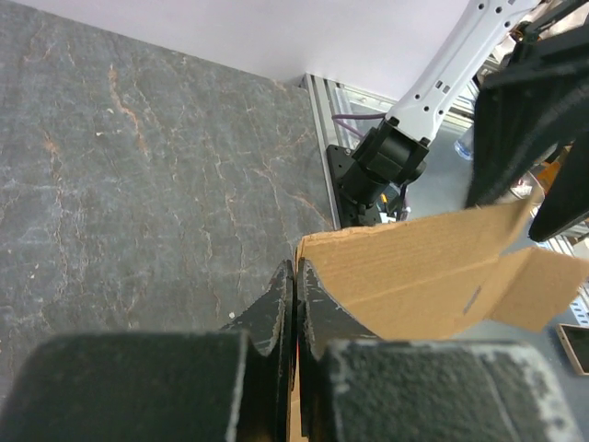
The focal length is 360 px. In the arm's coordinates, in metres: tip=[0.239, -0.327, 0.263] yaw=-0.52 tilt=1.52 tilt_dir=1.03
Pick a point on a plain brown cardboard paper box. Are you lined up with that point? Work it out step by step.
Plain brown cardboard paper box: pixel (421, 278)
Spot straight below the gripper: (207, 394)
Gap right in the picture ≈ 0.084 m
Gap up in the picture ≈ 0.022 m
Picture right, in the arm's axes = (cos(yaw), sin(yaw)) = (cos(-0.52), sin(-0.52)) = (0.868, -0.497)
Picture up, in the arm's axes = (-sin(yaw), cos(yaw)) = (0.497, 0.868)
Move = gap right × picture right + gap up × picture up = 0.084 × (0.868, -0.497) + 0.022 × (0.497, 0.868) = (0.084, -0.023) m
New position = tip + move = (0.239, -0.327) + (0.084, -0.023) = (0.323, -0.350) m
Length of the move = √(0.084² + (-0.023)²) = 0.087 m
Lined up (within 0.02 m)? 0.087 ≥ 0.02, so no
